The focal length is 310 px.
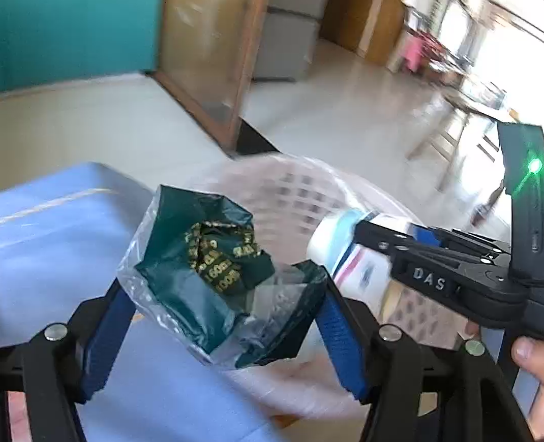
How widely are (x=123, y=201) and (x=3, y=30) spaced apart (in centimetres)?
143.8

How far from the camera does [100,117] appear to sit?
1162 millimetres

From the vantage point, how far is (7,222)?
0.728 feet

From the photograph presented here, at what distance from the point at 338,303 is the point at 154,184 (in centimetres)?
99.0

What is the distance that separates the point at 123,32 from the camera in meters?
1.265

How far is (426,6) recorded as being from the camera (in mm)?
3264

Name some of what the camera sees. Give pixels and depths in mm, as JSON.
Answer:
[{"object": "crumpled green wrapper", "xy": [207, 267], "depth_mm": 87}, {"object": "blue tablecloth", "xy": [41, 232], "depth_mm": 230}, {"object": "white basket", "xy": [285, 191], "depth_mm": 329}]

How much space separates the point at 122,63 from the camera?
138.5 cm

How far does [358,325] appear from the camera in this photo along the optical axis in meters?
0.087

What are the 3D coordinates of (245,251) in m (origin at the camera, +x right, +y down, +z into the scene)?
(-0.008, 0.009, 0.095)

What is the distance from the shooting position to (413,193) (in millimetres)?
1465

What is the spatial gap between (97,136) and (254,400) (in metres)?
1.199

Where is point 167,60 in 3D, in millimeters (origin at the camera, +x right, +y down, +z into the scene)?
(-541, -859, 1438)

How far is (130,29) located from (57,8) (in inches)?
16.68

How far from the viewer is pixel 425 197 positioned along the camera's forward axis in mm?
1474

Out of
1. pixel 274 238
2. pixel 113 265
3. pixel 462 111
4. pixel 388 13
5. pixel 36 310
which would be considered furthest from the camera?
pixel 388 13

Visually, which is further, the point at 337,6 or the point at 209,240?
the point at 337,6

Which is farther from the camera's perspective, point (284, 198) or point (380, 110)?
point (380, 110)
